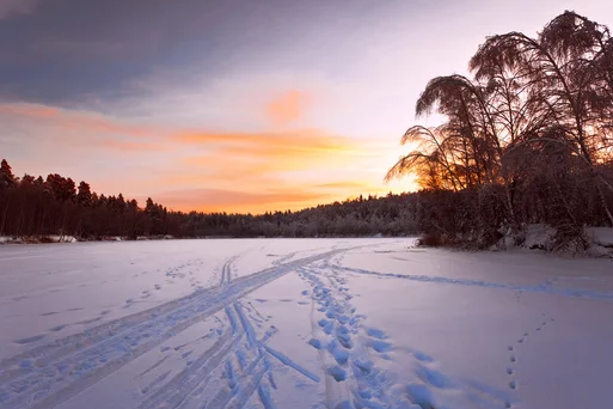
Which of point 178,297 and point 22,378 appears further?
point 178,297

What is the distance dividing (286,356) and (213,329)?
5.44ft

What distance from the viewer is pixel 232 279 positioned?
10.0 metres

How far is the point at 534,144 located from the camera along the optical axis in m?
11.8

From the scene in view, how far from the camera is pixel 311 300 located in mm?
7018

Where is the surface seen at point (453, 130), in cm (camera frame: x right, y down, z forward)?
(775, -386, 1747)

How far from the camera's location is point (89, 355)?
4145 millimetres

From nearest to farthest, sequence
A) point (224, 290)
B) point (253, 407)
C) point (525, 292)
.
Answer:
1. point (253, 407)
2. point (525, 292)
3. point (224, 290)

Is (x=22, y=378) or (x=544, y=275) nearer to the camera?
(x=22, y=378)

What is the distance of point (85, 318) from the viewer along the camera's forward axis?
5.67m

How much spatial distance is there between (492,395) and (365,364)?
1300 millimetres

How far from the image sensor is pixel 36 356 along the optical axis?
4.09 meters

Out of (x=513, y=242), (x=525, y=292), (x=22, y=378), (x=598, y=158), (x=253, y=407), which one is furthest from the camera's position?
(x=513, y=242)

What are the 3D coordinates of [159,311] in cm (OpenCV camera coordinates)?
(-264, 193, 615)

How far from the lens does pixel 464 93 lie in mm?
16578

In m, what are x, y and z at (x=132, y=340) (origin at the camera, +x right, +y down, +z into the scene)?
(-2.37, 1.85, 4.66)

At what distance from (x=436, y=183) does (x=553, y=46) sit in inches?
381

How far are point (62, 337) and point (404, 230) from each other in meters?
73.8

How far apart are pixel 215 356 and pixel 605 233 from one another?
46.6 ft

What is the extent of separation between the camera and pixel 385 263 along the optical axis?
12781 millimetres

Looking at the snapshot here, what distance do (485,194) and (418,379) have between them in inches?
560

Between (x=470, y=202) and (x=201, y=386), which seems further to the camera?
(x=470, y=202)

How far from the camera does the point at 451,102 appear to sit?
16.8m
